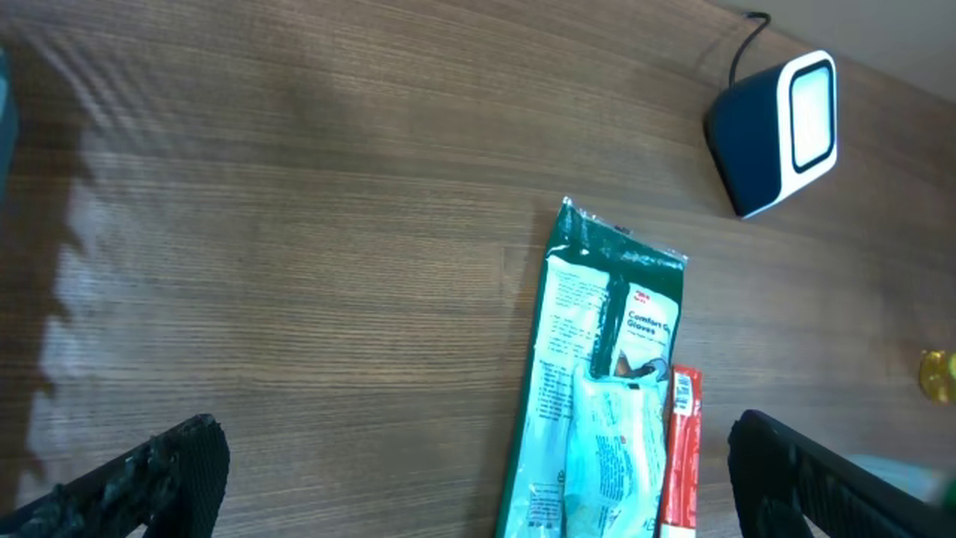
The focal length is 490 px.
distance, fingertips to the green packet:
29.5 centimeters
